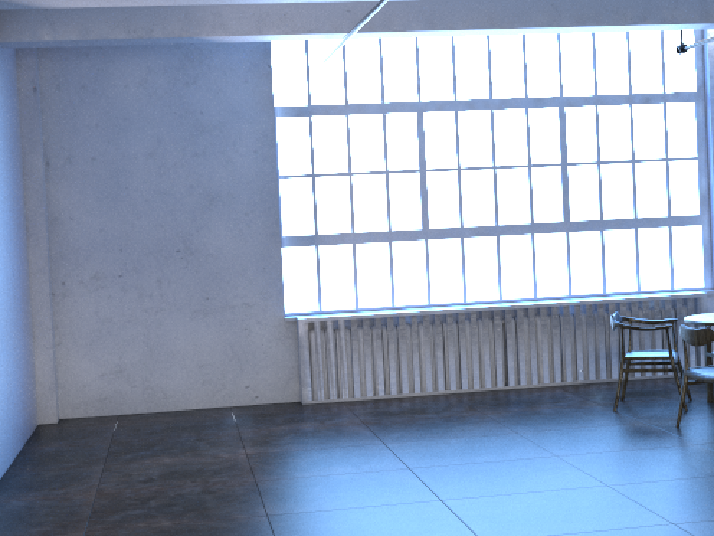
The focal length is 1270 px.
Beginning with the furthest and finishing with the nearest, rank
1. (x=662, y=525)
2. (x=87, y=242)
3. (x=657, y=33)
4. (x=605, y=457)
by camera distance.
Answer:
(x=657, y=33)
(x=87, y=242)
(x=605, y=457)
(x=662, y=525)

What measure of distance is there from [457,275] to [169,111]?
3.39 meters

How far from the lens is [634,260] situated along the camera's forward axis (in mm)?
13563

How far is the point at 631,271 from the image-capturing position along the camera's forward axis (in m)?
13.6

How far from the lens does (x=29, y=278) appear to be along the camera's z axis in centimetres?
1231

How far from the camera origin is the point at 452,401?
12.4m

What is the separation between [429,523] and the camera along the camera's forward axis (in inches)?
294

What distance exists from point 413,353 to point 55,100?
4.34 meters

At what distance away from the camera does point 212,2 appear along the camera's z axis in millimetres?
9466

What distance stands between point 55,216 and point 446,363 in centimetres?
417

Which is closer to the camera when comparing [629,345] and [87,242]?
[629,345]

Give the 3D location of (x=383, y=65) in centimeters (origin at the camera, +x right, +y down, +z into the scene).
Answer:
(27, -208, 1312)

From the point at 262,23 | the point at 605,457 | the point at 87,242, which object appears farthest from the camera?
the point at 87,242

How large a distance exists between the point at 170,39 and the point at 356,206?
9.37 feet

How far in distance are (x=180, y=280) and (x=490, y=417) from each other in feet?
11.5

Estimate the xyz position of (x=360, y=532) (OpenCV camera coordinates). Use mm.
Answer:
(23, 1524, 7352)

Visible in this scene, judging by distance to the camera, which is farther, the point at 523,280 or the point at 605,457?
the point at 523,280

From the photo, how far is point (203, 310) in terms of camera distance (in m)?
12.8

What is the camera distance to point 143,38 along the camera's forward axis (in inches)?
436

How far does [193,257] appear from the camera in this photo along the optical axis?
41.9 feet

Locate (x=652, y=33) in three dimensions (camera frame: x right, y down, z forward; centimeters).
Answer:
(315, -249, 1352)

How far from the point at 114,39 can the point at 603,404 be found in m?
5.47

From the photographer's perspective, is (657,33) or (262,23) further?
(657,33)
